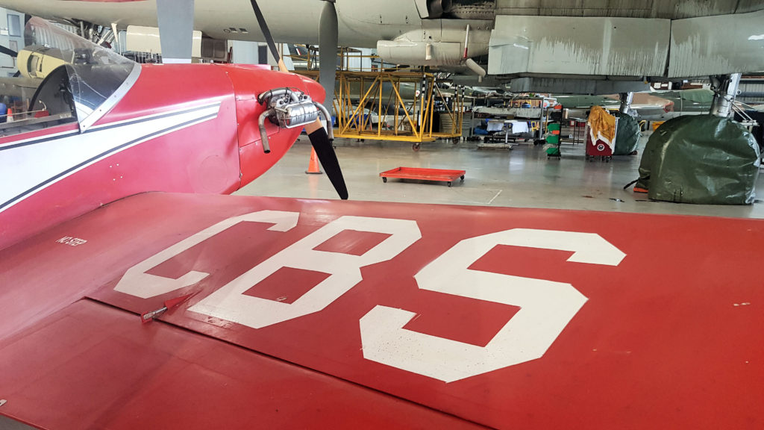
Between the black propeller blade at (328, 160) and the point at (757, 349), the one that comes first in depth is the point at (757, 349).
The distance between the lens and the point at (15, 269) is one hundred ninety-nine centimetres.
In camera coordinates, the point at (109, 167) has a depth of two hundred twenty-nine centimetres.
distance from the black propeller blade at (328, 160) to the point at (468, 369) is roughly two hundred seven centimetres
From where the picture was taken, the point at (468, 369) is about one hundred fifty-six centimetres away.
